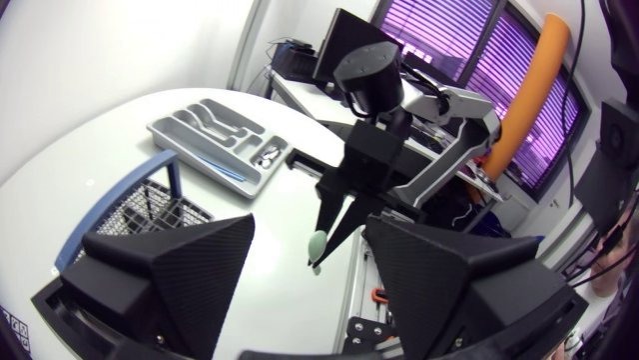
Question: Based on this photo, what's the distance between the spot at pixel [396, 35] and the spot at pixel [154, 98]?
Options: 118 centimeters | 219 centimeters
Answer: 219 centimeters

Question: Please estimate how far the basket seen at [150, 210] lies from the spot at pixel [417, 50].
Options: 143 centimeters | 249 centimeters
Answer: 249 centimeters

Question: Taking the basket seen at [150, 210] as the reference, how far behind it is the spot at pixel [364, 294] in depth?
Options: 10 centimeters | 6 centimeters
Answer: 10 centimeters

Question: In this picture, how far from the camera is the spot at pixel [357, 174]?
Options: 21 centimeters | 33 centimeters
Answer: 21 centimeters

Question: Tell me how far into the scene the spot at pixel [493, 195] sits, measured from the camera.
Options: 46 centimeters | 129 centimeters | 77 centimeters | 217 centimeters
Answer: 129 centimeters

